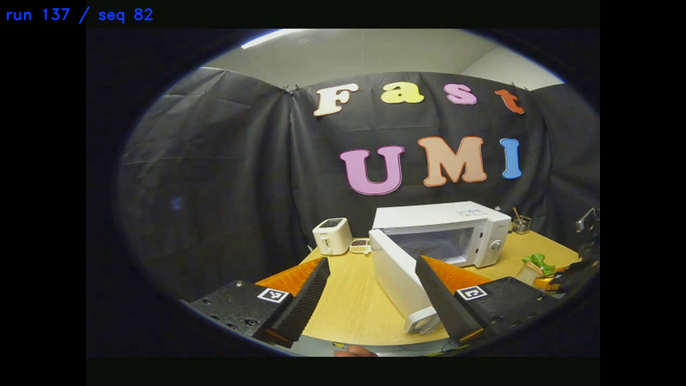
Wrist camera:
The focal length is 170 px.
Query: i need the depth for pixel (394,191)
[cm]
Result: approx. 75.6 cm
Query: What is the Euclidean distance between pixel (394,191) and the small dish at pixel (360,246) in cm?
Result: approx. 33.5 cm
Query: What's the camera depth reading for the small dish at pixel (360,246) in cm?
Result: approx. 75.9 cm
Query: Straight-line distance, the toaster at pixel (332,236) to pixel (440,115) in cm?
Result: approx. 78.8 cm
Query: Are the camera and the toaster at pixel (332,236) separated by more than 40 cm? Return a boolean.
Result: true
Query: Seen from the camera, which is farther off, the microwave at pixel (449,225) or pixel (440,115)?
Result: pixel (440,115)
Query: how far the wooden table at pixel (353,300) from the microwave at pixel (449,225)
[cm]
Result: approx. 37.2 cm
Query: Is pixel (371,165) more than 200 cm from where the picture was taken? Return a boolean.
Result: false
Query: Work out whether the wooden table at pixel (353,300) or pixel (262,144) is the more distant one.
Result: pixel (262,144)
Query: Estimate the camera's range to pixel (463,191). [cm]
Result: approx. 66.5 cm
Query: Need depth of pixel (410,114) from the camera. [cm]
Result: approx. 67.4 cm
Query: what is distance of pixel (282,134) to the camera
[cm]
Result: approx. 83.8 cm
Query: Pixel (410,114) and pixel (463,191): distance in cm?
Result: approx. 48.9 cm
